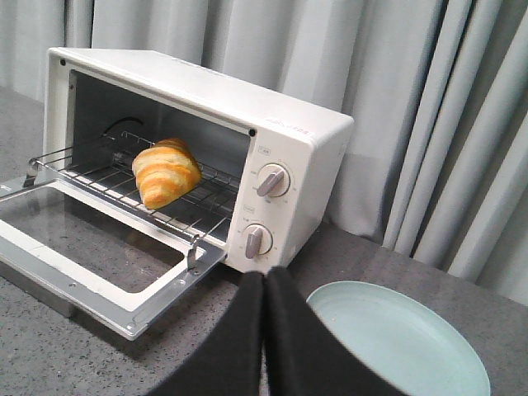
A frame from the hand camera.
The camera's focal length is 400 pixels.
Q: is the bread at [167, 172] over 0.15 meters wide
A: No.
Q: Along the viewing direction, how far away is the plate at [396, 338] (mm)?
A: About 482 millimeters.
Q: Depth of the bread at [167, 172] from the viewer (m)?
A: About 0.49 meters.
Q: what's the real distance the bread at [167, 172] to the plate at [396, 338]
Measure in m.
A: About 0.34 meters.
